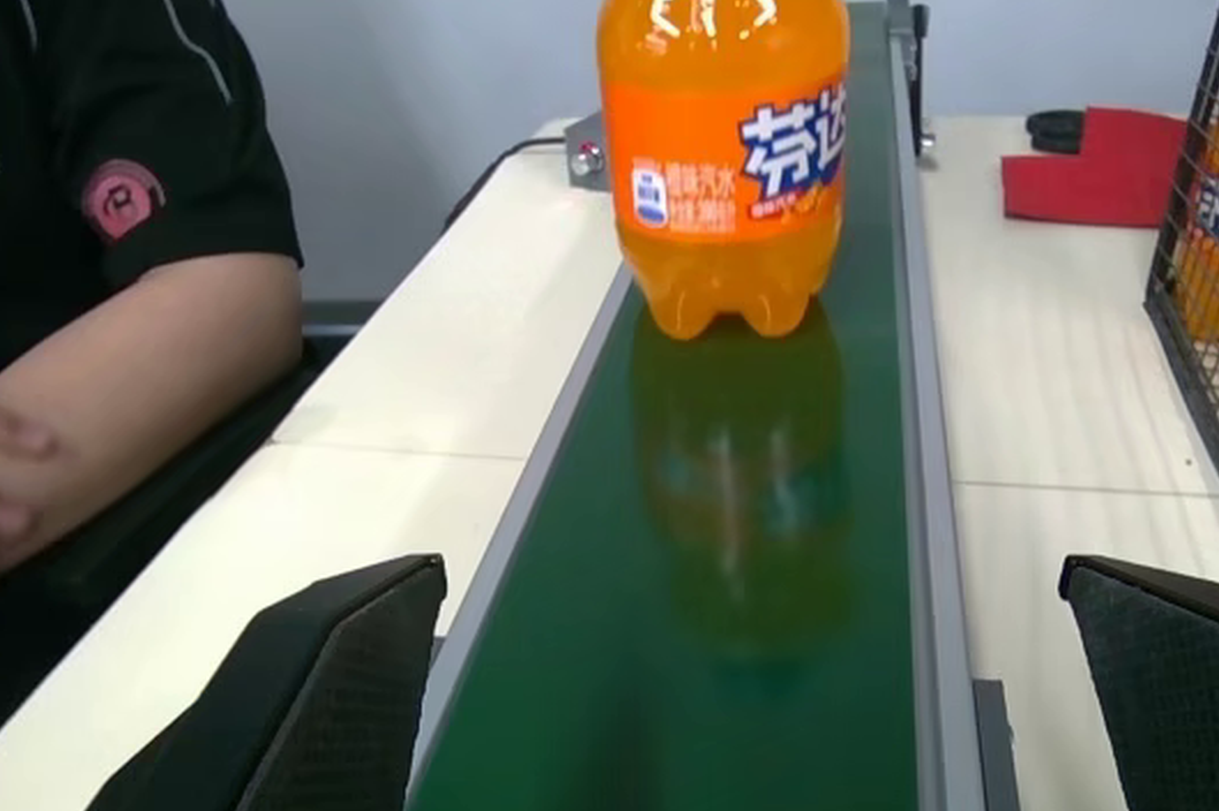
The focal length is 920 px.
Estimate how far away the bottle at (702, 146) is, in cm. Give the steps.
Physical size: about 6.0 cm
Endpoints: (607, 146), (844, 146)
Size in pixels = 844 - 607 = 237 px
Depth = focal length * physical size / size in pixels = 920 * 6.0 / 237 = 23.3 cm
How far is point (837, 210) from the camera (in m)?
0.243
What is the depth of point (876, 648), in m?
0.164
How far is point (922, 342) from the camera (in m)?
0.246
